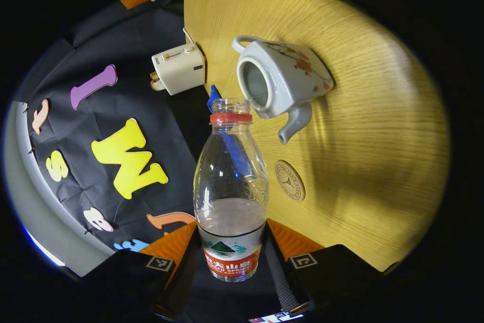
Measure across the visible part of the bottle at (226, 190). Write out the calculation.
Physical size ≈ 5.1 cm
Edge pixels: (194, 190), (268, 190)
Size in the image = 268 - 194 = 74 px
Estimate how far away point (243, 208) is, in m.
0.09
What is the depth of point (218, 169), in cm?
9.1
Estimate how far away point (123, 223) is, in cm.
59.8
